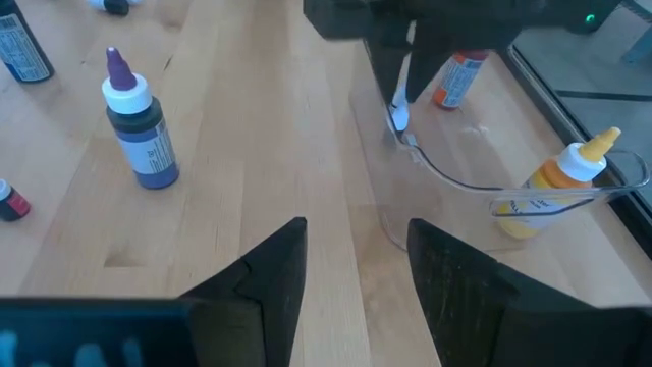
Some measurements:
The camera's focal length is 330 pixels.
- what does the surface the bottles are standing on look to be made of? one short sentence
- It looks like it's made of wood.
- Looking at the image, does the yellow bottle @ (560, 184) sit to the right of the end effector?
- Yes
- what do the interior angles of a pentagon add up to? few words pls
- 540 degrees
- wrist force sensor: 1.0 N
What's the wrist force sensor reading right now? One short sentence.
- The wrist force sensor reads 1.0 N.
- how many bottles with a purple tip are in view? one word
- One
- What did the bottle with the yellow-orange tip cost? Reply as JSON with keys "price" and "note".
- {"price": null, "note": "can't tell the price from a photo"}
